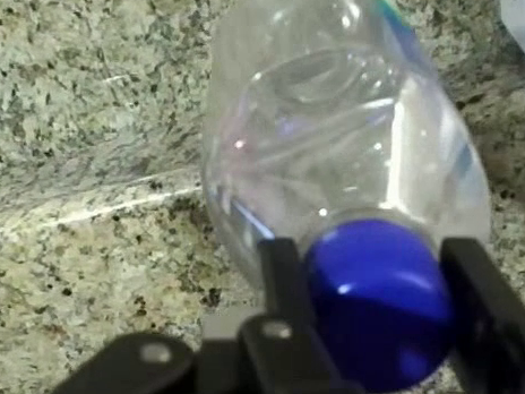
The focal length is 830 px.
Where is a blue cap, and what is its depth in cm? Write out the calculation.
Pixel: (380, 318)
Edges: (347, 222), (413, 386)
Apparent size = sqrt((413 - 347)^2 + (386 - 222)^2) = 177 px
True size ≈ 3.4 cm
Distance from the camera = focal length * true size / apparent size = 830 * 3.4 / 177 = 15.9 cm
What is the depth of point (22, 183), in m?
0.601
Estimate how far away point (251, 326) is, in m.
0.130
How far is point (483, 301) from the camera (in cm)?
14.4
